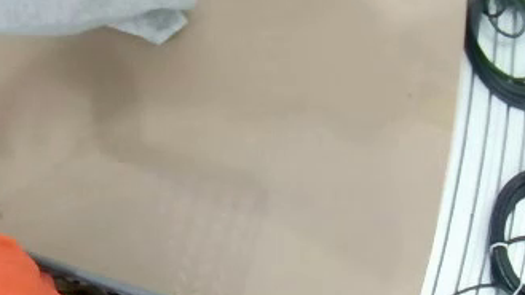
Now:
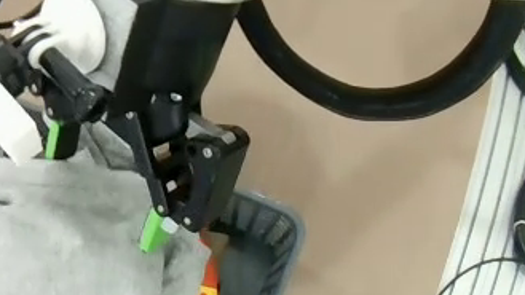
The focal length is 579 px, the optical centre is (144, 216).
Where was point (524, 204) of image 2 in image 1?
[500, 221]
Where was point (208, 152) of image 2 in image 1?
moved
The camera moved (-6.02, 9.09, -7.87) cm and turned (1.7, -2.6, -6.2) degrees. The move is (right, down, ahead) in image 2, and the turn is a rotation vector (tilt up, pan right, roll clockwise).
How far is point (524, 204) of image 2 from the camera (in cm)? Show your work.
Match in image 1: (500, 221)
Lens distortion: too large to triangulate
Estimated depth ≈ 67.4 cm
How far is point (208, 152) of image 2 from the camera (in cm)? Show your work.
Match in image 1: it moved, so can't triangulate
Estimated depth ≈ 27.3 cm
